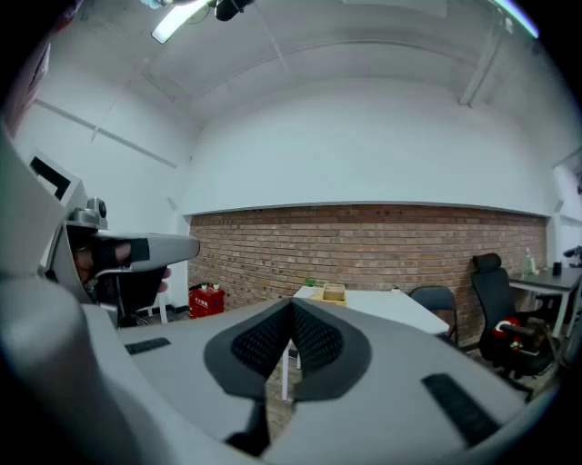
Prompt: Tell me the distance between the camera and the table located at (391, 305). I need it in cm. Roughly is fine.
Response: 61 cm

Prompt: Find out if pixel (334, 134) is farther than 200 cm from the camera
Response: no

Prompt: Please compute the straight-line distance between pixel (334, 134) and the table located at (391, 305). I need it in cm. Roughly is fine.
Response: 134 cm

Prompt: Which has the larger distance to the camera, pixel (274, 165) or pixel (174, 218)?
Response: pixel (174, 218)

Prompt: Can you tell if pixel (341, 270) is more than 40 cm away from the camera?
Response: yes

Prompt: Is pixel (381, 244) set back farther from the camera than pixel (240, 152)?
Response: no

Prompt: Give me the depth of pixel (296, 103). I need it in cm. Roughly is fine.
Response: 122 cm

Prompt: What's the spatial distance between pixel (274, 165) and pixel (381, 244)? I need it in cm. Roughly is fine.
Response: 112 cm

